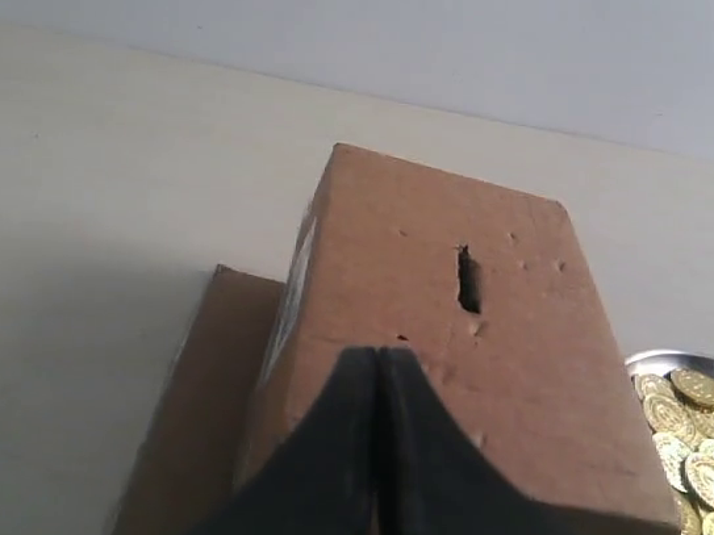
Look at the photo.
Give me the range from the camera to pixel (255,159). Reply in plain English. The depth of pixel (255,159) is 0.508m.
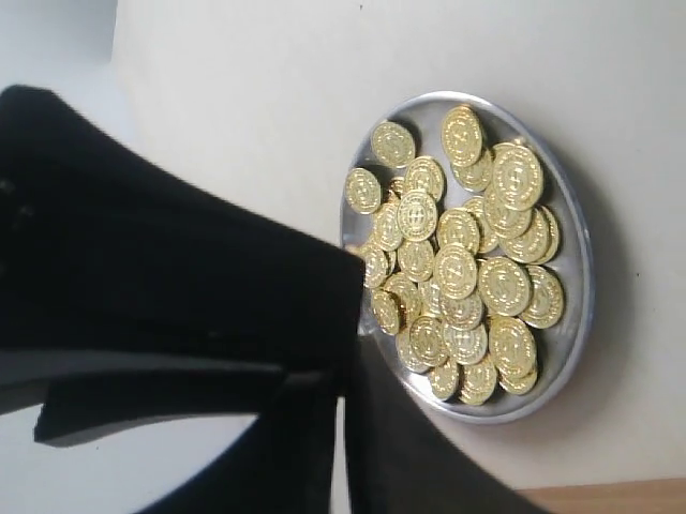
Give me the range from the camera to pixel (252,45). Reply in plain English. The depth of pixel (252,45) is 0.517m.
